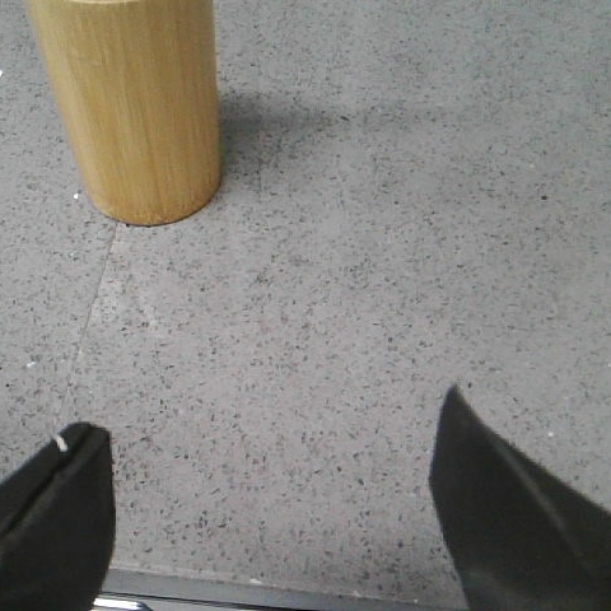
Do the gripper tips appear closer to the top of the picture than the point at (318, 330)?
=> No.
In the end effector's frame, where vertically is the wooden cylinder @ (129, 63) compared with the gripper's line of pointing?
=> Nudge it 6.8 cm up.
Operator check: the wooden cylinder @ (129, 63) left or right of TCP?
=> Left for the wooden cylinder @ (129, 63).
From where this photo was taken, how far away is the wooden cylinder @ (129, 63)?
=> Its depth is about 26.1 cm.
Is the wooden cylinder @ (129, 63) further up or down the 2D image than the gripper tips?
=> The wooden cylinder @ (129, 63) is further up in the 2D image.
